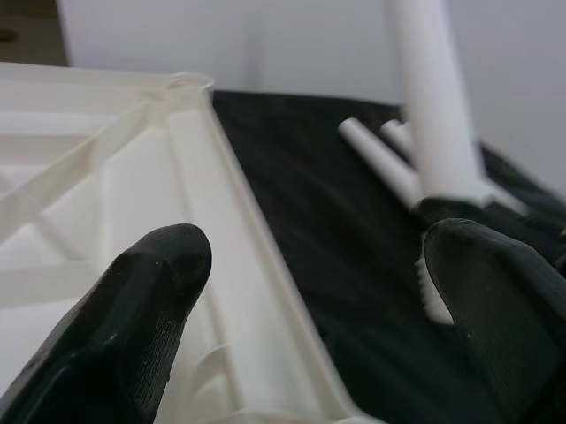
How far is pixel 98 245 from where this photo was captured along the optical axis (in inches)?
9.70

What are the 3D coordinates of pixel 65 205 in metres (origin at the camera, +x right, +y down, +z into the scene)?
(-0.168, -0.005, 0.268)

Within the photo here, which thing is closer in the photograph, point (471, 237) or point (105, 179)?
point (471, 237)

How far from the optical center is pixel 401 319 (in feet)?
0.847

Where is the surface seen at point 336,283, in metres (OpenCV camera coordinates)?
(0.037, 0.055, 0.273)

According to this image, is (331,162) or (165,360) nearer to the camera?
(165,360)

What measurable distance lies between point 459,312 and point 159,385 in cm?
6.9

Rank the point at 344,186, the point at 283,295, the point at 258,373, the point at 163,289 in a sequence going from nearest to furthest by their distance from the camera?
the point at 163,289
the point at 258,373
the point at 283,295
the point at 344,186

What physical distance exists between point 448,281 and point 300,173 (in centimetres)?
30.8

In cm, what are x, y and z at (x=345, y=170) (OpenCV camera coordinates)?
(6.7, -4.7, 41.6)

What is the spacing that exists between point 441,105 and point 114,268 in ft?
0.719

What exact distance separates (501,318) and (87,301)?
0.253 ft

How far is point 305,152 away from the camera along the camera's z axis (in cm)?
42.9

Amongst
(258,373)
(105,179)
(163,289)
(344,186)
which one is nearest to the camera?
(163,289)

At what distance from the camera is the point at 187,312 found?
0.091 metres

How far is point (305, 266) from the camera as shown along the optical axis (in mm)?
281

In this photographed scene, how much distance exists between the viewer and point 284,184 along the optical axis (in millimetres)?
365

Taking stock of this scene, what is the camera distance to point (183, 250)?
8.5 centimetres

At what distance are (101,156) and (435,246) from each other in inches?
12.20

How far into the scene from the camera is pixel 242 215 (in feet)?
0.928

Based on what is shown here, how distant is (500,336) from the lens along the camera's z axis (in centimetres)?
7.0

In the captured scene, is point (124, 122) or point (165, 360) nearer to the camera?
point (165, 360)

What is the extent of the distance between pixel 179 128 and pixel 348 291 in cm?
23.9
